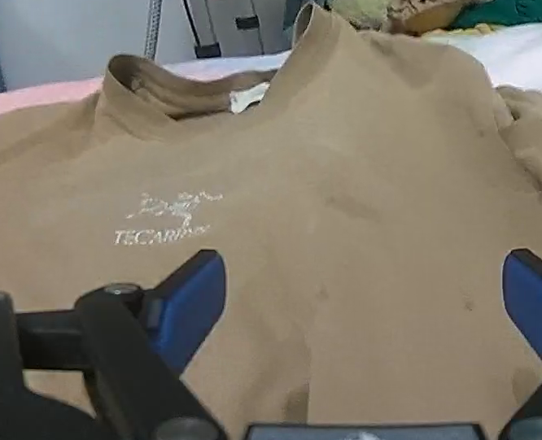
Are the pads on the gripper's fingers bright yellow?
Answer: No, they're blue.
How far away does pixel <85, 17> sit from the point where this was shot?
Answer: around 173.8 centimetres
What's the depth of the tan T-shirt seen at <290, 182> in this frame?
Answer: around 35.3 centimetres
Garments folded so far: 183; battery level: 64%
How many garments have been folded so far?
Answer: So far, 183 garments have been folded.
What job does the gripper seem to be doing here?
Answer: It seems to be handling a piece of clothing, perhaps to fold or straighten it.
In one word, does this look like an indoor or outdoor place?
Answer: Indoor
